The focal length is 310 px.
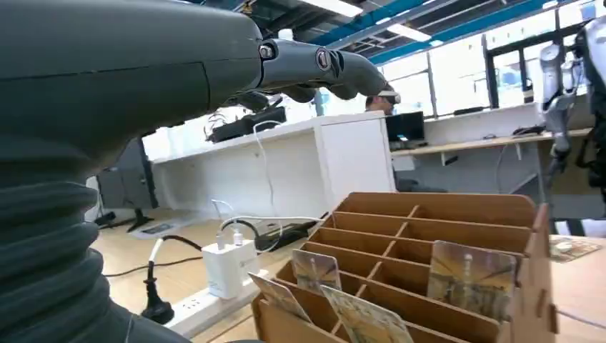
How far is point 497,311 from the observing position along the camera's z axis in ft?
0.627

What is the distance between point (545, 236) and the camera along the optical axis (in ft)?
0.762

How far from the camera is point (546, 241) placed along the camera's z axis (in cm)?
23.2

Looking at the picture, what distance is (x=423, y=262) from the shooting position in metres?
0.259

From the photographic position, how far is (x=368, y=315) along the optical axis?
16.9 cm
